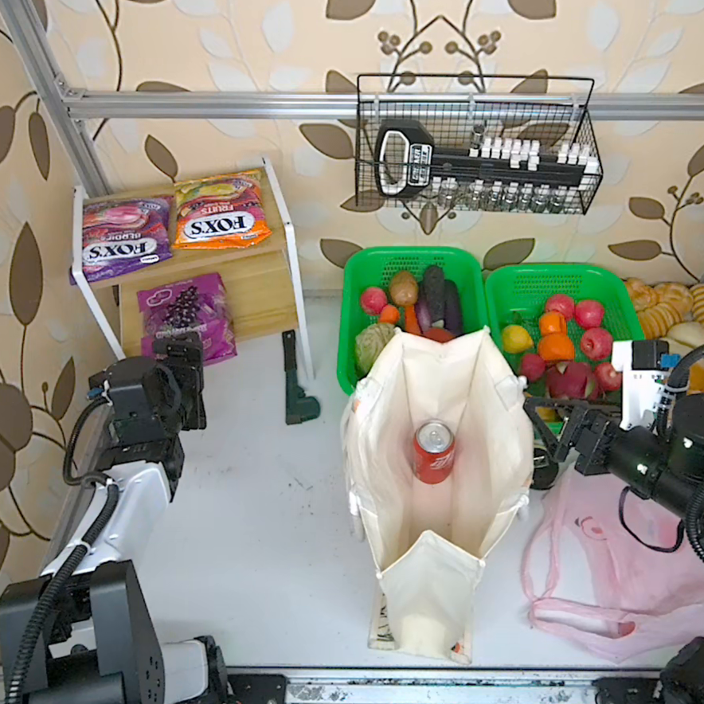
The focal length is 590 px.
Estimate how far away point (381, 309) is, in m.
1.146
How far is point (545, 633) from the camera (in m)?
0.778
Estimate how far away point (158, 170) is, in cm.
104.4
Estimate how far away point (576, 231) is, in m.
1.143
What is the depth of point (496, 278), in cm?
112.9
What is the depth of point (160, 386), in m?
0.688
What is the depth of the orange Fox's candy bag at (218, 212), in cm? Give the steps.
Real size ≈ 12.4 cm
Edges: (174, 218), (263, 206)
Size in pixels = sqrt((263 - 174)^2 + (218 - 206)^2) = 90 px
Distance = focal length * real size / size in pixels = 590 * 12.4 / 90 = 81.3 cm
